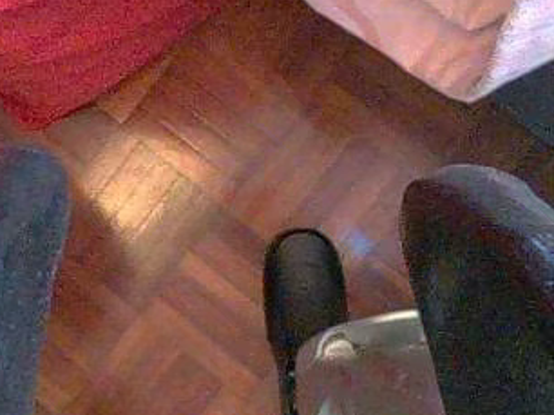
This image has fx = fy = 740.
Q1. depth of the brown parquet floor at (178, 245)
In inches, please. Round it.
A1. 26 in

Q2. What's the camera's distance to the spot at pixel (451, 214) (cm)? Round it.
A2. 9 cm

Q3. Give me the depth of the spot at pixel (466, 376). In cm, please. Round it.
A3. 9 cm

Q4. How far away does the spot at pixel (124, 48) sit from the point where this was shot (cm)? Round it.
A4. 56 cm

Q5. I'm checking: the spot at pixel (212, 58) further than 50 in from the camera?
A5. No

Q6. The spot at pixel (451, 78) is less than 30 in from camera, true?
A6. Yes

